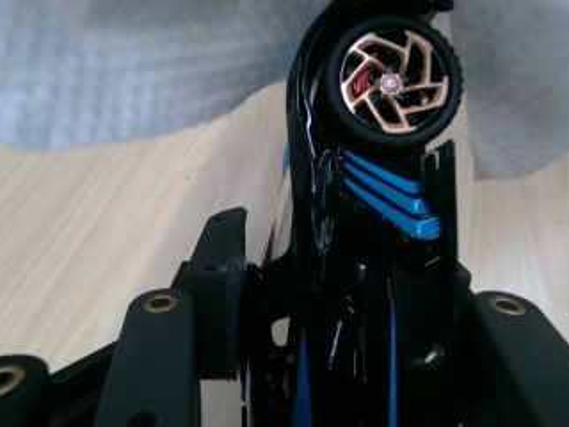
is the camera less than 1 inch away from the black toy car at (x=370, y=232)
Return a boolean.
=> false
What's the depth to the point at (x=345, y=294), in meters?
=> Depth: 0.071 meters.
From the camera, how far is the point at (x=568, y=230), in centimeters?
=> That's 17.0 centimeters.
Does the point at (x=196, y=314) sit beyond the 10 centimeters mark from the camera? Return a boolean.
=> false
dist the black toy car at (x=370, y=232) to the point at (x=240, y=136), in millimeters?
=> It's about 165 millimeters.
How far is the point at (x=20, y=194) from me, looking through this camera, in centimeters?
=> That's 22.4 centimeters.
